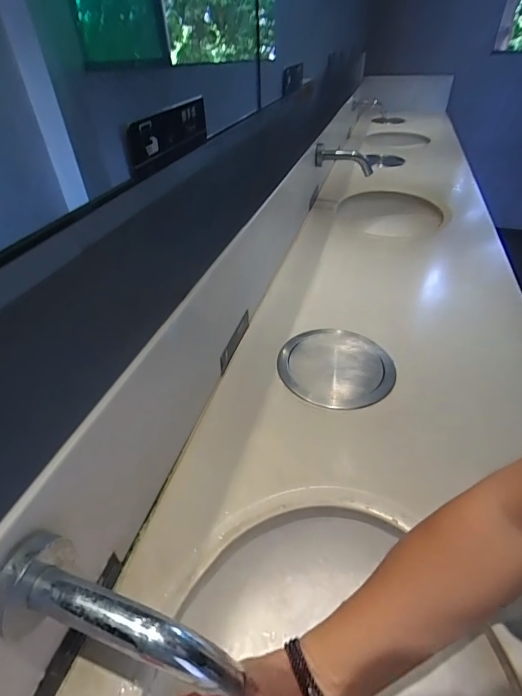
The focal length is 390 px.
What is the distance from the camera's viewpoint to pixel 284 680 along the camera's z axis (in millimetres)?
329

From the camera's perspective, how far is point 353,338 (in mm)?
727

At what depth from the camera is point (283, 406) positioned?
2.058 feet

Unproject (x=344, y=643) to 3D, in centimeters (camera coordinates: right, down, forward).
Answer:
(6.7, 23.9, 32.7)

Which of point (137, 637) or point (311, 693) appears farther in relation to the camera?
point (311, 693)

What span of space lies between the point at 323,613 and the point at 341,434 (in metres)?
0.235

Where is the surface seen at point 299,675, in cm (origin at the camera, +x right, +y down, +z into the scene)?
(3.1, 26.7, 33.0)

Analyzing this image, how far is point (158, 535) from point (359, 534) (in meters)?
0.259

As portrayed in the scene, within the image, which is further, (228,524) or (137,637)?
(228,524)

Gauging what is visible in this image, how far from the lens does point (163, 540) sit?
0.469 meters

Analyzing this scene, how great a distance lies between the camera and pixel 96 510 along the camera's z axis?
1.438ft

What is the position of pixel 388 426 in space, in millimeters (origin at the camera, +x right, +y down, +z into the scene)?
(190, 117, 595)

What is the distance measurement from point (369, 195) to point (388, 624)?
4.214ft

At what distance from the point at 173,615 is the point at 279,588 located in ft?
0.590

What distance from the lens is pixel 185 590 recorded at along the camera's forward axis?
0.429 m

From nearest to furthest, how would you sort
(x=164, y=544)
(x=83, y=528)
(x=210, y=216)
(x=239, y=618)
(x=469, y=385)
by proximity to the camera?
(x=83, y=528) < (x=164, y=544) < (x=239, y=618) < (x=469, y=385) < (x=210, y=216)

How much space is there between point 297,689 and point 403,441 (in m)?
0.334

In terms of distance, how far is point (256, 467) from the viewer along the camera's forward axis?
0.550 meters

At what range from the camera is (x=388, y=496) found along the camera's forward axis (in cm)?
51.1

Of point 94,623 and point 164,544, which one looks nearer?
point 94,623

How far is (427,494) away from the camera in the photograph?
1.650 feet

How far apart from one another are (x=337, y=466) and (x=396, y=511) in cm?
9.1

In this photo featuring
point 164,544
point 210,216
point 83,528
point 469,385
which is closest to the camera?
point 83,528
